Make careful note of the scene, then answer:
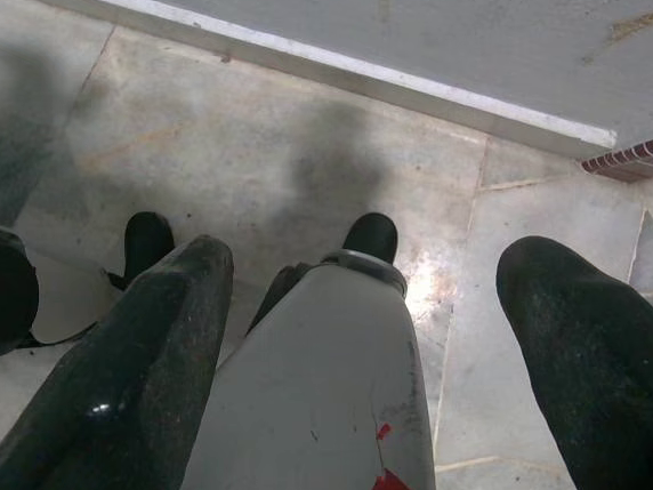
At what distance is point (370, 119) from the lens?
59.9 centimetres

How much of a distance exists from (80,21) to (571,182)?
27.86 inches

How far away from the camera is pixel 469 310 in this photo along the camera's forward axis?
0.60m

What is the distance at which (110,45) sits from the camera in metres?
0.63

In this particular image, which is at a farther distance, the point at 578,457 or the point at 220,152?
the point at 220,152

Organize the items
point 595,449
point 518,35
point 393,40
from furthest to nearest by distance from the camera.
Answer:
point 393,40 → point 518,35 → point 595,449

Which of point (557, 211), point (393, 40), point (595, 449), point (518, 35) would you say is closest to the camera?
point (595, 449)

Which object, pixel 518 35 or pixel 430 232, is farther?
pixel 430 232

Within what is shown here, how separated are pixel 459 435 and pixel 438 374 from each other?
0.09 meters

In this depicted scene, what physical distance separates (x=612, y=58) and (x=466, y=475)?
52.3cm

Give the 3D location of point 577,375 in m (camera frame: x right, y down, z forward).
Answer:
(0.039, 0.020, 0.071)

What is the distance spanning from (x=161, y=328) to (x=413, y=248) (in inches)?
21.92

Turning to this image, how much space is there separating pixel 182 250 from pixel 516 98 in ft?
1.52

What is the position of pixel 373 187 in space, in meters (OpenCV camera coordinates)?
(0.063, -0.077, 0.606)

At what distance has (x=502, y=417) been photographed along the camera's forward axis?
598mm

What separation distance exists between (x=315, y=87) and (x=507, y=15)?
0.32m

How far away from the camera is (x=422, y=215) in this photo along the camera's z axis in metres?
0.60

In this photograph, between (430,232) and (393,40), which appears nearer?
(393,40)

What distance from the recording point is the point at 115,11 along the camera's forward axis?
56.9cm

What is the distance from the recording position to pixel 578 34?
31.9 centimetres

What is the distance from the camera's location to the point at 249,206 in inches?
24.64

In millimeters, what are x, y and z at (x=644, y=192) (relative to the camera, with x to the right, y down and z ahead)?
(400, -66, 566)

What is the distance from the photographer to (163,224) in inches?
24.88
